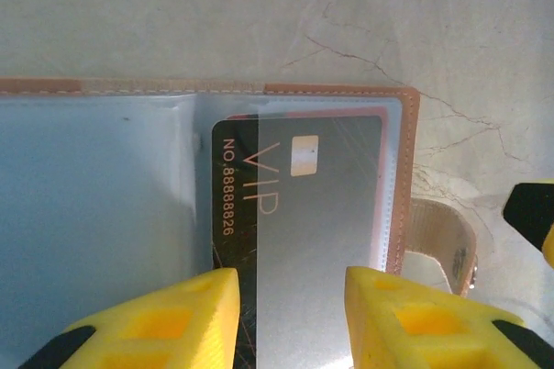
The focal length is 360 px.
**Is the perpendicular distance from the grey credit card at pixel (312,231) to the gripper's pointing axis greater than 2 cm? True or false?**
False

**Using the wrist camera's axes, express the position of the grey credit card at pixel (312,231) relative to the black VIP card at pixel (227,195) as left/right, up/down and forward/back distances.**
Right: 2.2 cm / down: 1.3 cm / forward: 1.6 cm

